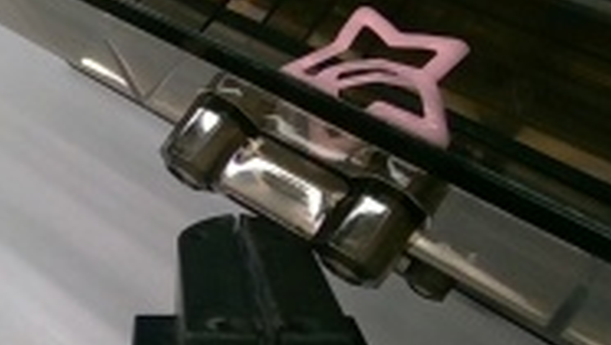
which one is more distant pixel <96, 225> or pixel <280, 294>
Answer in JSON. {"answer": "pixel <96, 225>"}
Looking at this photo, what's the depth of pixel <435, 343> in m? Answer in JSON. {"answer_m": 0.164}
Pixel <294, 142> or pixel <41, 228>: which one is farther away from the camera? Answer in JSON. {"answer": "pixel <41, 228>"}
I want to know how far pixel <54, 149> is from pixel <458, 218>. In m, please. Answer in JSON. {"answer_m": 0.155}
